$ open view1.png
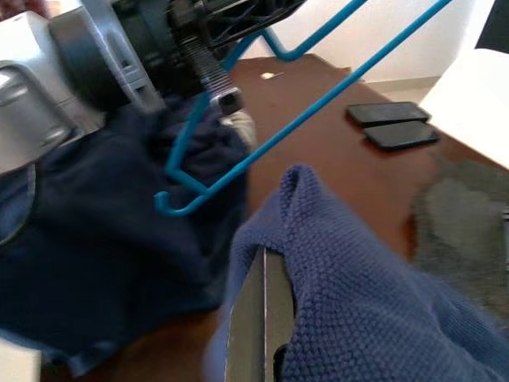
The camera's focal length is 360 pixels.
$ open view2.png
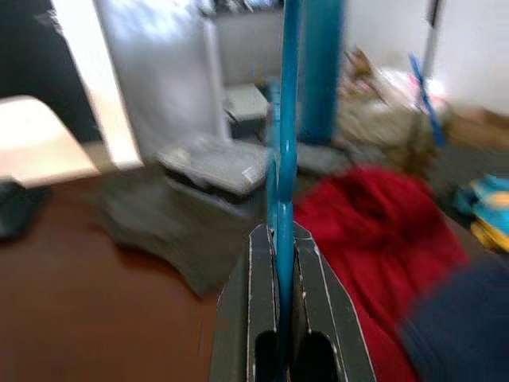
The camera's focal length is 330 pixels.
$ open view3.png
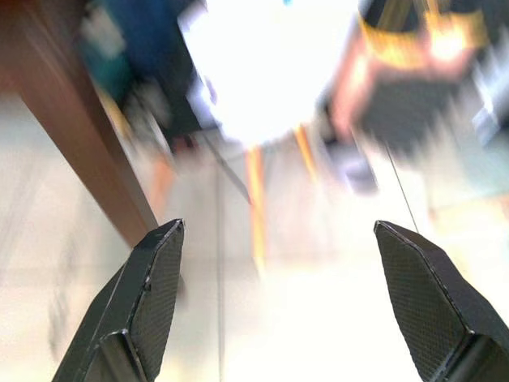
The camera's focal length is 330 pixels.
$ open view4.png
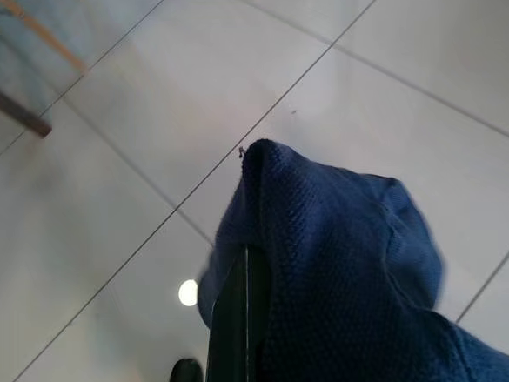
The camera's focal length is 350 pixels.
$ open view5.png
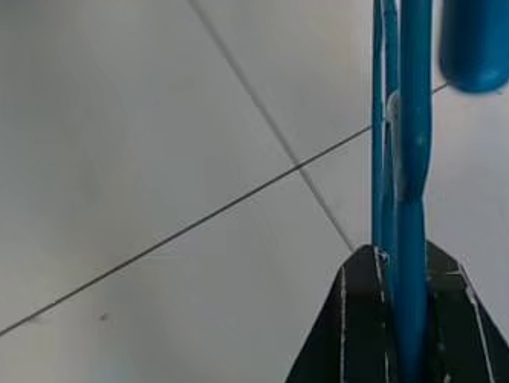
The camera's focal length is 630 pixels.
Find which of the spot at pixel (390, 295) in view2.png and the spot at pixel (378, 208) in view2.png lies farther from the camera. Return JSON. {"estimate": "spot at pixel (378, 208) in view2.png"}
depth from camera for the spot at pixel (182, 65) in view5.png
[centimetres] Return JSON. {"estimate_cm": 85.5}
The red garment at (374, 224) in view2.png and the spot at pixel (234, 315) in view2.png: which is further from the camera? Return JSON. {"estimate": "red garment at (374, 224) in view2.png"}
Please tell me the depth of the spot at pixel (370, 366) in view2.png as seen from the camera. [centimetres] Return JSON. {"estimate_cm": 6.1}
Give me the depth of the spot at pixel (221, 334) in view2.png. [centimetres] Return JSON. {"estimate_cm": 6.8}
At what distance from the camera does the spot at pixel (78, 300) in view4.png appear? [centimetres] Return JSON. {"estimate_cm": 83.7}
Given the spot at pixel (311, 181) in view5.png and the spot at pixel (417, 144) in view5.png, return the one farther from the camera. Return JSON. {"estimate": "spot at pixel (311, 181) in view5.png"}
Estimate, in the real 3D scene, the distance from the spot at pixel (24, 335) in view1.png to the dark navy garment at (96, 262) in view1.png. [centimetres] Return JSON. {"estimate_cm": 5.6}
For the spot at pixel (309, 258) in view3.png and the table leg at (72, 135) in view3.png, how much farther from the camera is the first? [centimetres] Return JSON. {"estimate_cm": 59.2}
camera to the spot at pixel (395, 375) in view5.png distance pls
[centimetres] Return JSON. {"estimate_cm": 7.0}
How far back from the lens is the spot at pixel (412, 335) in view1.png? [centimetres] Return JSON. {"estimate_cm": 6.5}
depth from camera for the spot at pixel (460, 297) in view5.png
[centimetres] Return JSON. {"estimate_cm": 7.7}
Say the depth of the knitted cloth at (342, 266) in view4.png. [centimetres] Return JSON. {"estimate_cm": 8.1}
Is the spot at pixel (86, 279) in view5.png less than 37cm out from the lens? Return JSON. {"estimate": false}
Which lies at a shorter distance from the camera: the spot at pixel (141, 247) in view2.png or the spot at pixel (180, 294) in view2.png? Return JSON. {"estimate": "spot at pixel (180, 294) in view2.png"}
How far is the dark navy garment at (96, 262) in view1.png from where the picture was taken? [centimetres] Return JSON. {"estimate_cm": 24.6}
